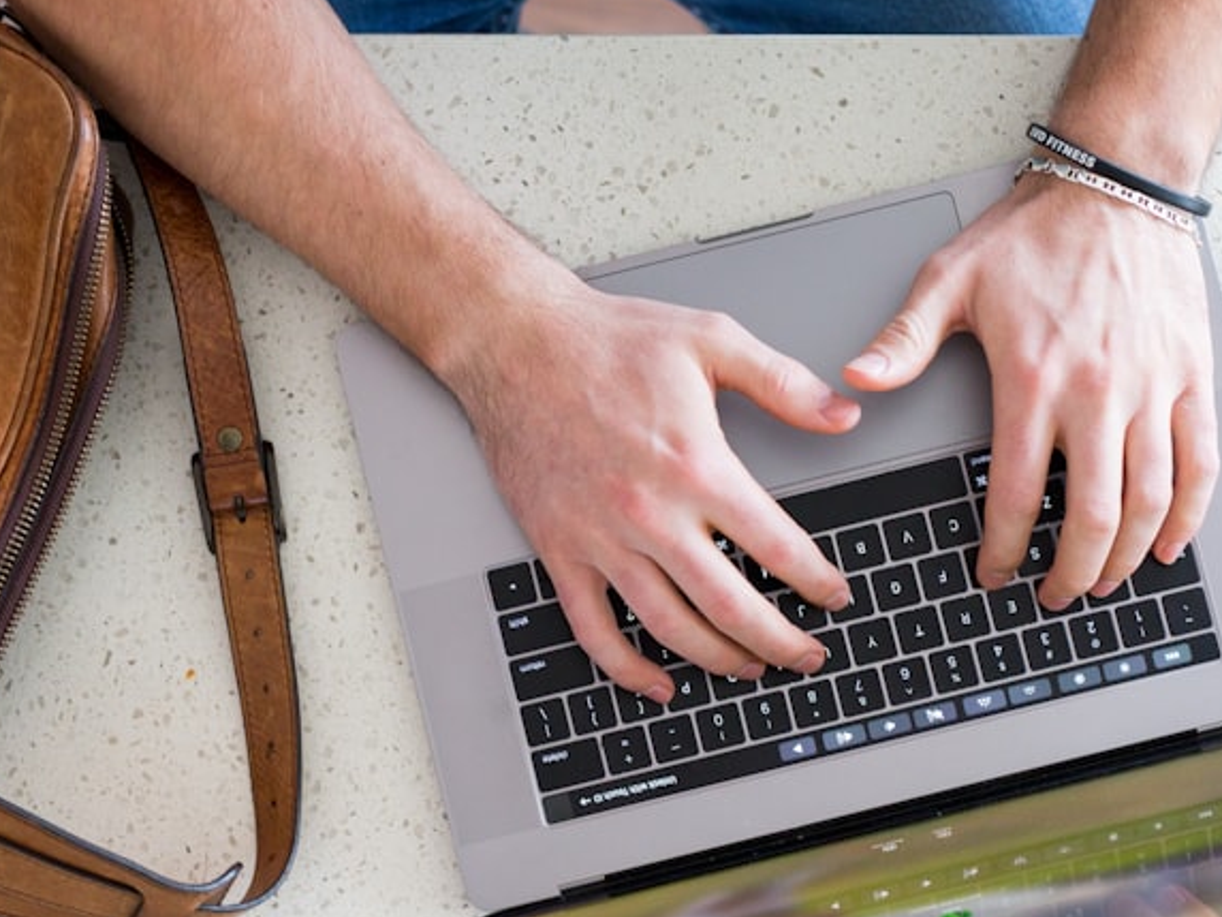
Question: Camera-to-laptop keyboard range?
A) 79.0 cm B) 38.0 cm C) 18.2 cm D) 164.4 cm
Answer: A

Question: depth of the spot at column 648, row 219
A) 83.5 cm B) 44.6 cm
Answer: A

Question: what is distance of the laptop screen located at column 956, row 909 to the camera
A) 73.8 cm B) 27.5 cm C) 45.0 cm D) 121.0 cm
Answer: A

Question: In this picture, how far from the camera is the laptop located at column 887, row 670?
A) 78.9 cm B) 50.5 cm C) 32.3 cm
Answer: A

Question: What's the range from the camera to the black elastic bracelet located at column 1116, row 172?
A) 43.0 cm B) 148.7 cm C) 80.0 cm D) 276.4 cm
Answer: C

Question: From this vantage point, how far off is the spot at column 1075, row 60?
A) 82.8 cm B) 42.5 cm
Answer: A

Question: What's the spatial distance between the laptop screen located at column 956, row 909 and the laptop located at column 887, row 670?
A) 21.4 cm B) 9.8 cm
Answer: B

Question: distance between the black elastic bracelet located at column 1116, row 172 and the laptop keyboard located at column 874, row 648?
A) 10.9 cm B) 3.0 cm C) 20.6 cm D) 5.8 cm
Answer: C

